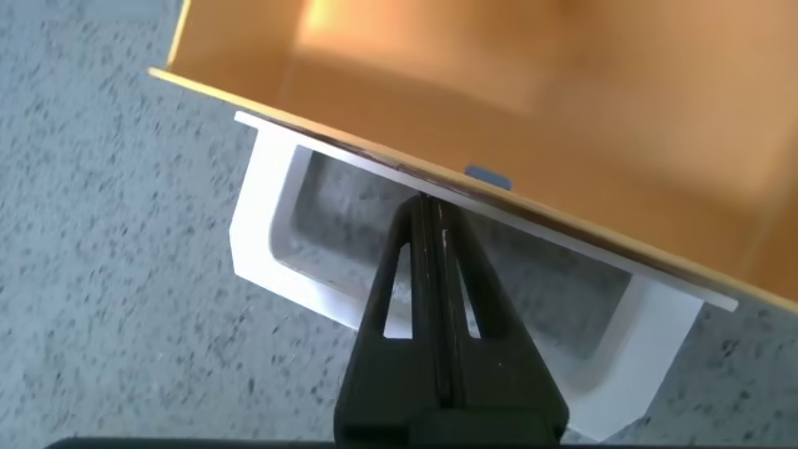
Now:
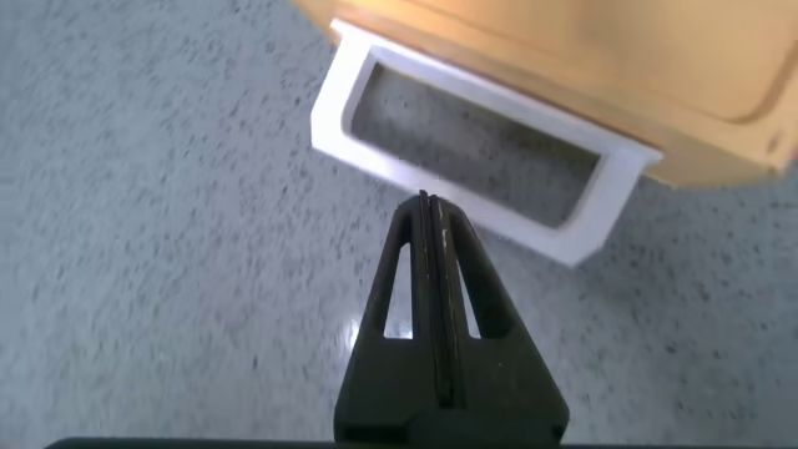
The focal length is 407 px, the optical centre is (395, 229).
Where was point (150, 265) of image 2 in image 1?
[107, 269]
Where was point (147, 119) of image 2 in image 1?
[85, 80]
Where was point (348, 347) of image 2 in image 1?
hidden
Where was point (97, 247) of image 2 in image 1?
[41, 252]
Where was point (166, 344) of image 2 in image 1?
[138, 369]
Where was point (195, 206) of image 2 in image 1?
[155, 189]
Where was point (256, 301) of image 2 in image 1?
[244, 306]
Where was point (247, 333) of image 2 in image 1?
[237, 349]
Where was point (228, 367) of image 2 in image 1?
[217, 393]
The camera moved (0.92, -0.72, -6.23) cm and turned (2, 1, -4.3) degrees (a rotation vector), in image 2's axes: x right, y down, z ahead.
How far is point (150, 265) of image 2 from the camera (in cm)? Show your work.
In image 1: (107, 269)
Lens distortion: small
Without the rotation = (107, 269) rotated by (-2, -1, 4.3) degrees = (93, 262)
Disparity in x = 93 - 150 = -57 px
Pixels from centre = 93 - 395 = -302 px
Depth = (focal length * move right - pixels from centre * move ahead) / disparity = (407 * 0.92 - (-302) * (-6.23)) / (-57) = (374.44 - 1881.46) / (-57) = -1507.02 / (-57) = 26.4 cm
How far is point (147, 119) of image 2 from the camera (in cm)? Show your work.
In image 1: (85, 80)
Lens distortion: small
Without the rotation = (85, 80) rotated by (-2, -1, 4.3) degrees = (89, 71)
Disparity in x = 89 - 147 = -58 px
Pixels from centre = 89 - 395 = -306 px
Depth = (focal length * move right - pixels from centre * move ahead) / disparity = (407 * 0.92 - (-306) * (-6.23)) / (-58) = (374.44 - 1906.38) / (-58) = -1531.94 / (-58) = 26.4 cm
